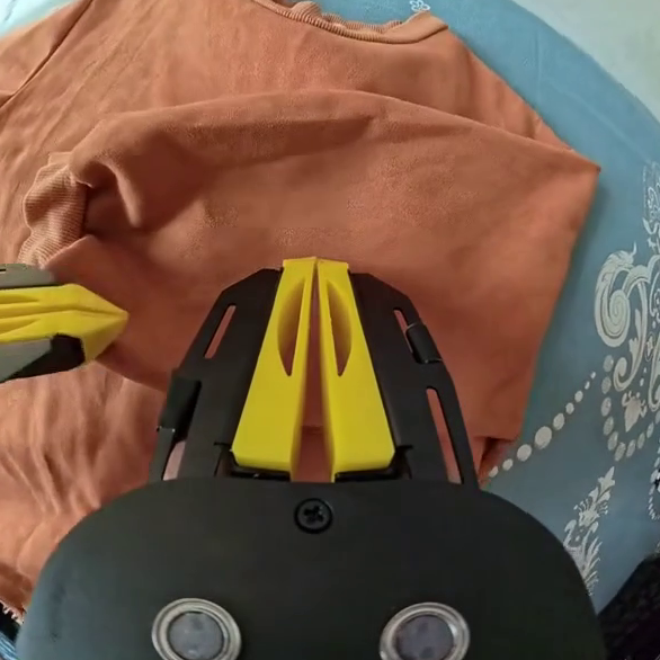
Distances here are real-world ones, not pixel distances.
The distance from the spot at pixel column 350, row 208 to the spot at pixel column 179, row 180 is 0.135 m.
The distance separating the spot at pixel column 94, row 213 and the spot at pixel column 251, row 77 is roughly 0.184 m.
In this image, the depth of the spot at pixel column 94, row 213 is roughly 0.198 m.
The distance between the lens and the spot at pixel column 179, row 180 is 0.204 m.
Judging by eye, the spot at pixel column 122, row 437 is 0.247 m from the camera.
From the viewpoint of this photo, the spot at pixel column 87, row 427 is 0.245 m away.
The spot at pixel column 251, row 77 appears at a camera distance of 0.219 m.
